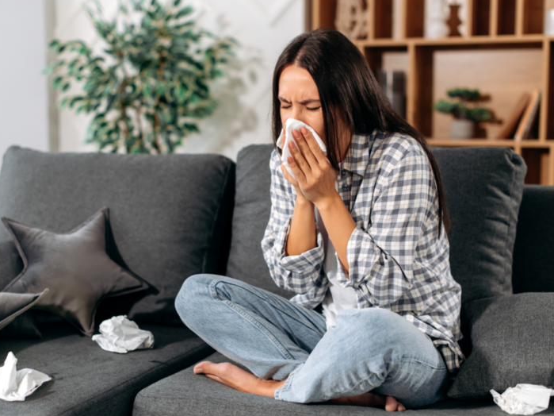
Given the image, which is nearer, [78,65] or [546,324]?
[546,324]

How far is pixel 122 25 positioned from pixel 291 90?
2.65 meters

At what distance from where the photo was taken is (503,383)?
3.97ft

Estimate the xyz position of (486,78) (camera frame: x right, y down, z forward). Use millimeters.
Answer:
(1002, -618, 3041)

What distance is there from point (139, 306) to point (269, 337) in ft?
1.78

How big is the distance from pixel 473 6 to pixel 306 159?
201 centimetres

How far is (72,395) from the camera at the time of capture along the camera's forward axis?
1.25 metres

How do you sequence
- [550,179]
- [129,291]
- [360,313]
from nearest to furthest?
[360,313] < [129,291] < [550,179]

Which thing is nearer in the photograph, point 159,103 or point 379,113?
point 379,113

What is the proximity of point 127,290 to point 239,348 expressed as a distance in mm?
483

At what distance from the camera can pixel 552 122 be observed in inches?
116

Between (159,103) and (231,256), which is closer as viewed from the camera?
(231,256)

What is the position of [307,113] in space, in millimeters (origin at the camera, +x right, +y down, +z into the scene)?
(61, -192, 1288)

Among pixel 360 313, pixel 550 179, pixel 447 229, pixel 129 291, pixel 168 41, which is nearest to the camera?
pixel 360 313

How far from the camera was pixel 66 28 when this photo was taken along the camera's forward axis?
3682 mm

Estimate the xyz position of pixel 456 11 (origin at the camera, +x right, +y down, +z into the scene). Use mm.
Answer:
(871, -951, 3068)

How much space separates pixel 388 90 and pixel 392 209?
6.32 feet

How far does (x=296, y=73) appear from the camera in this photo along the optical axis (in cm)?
128

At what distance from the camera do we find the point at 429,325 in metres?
1.28

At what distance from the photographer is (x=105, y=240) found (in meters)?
1.77

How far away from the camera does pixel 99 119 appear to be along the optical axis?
336cm

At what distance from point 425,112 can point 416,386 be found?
2.19 metres

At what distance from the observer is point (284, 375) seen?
1299 mm
